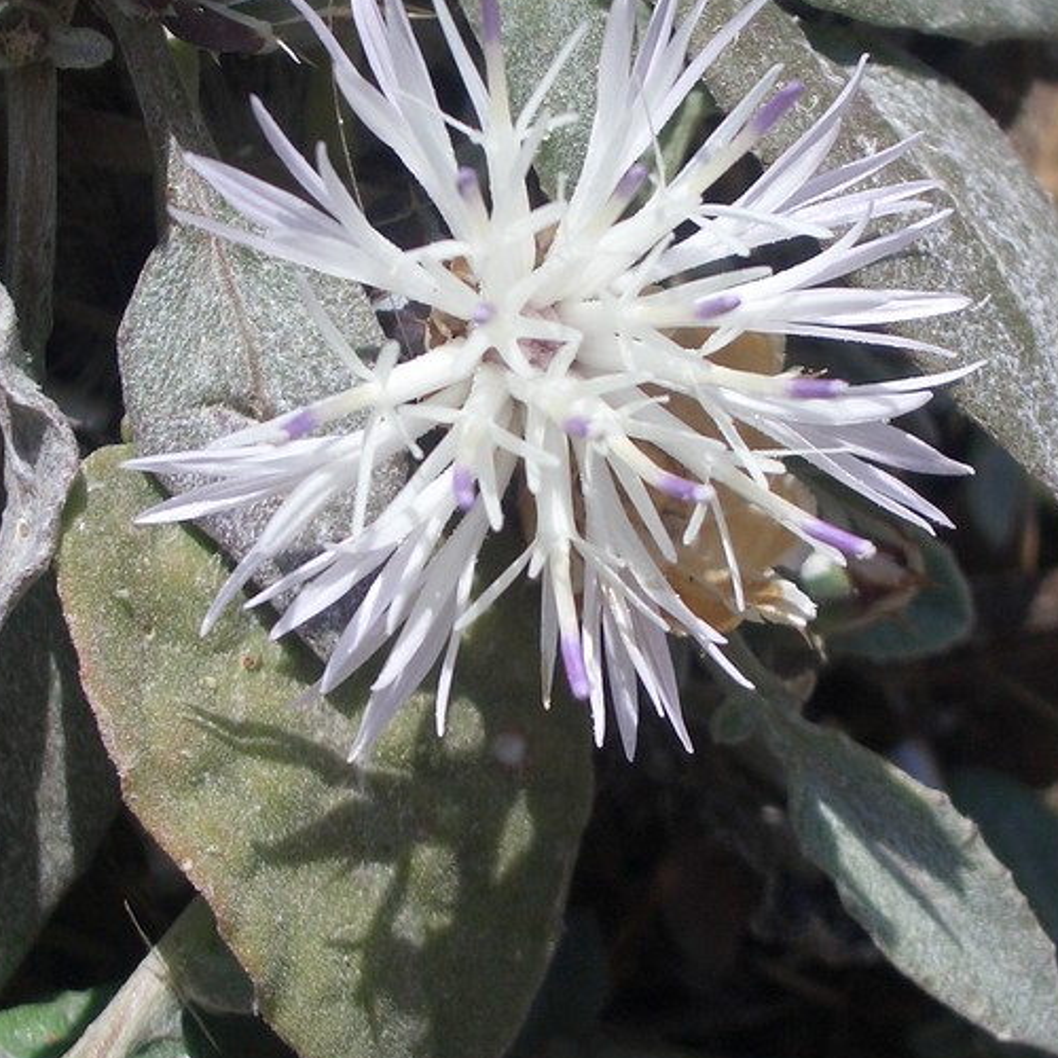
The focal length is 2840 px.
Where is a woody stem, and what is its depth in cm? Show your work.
Location: (32, 197)
Edges: (30, 60), (37, 358)
Apparent size = sqrt((37 - 30)**2 + (358 - 60)**2) = 298 px
Real size ~ 1.7 cm
Distance from the camera = focal length * real size / apparent size = 2840 * 1.7 / 298 = 16.2 cm
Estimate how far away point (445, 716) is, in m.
0.15
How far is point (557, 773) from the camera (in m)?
0.16
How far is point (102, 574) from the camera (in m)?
0.15
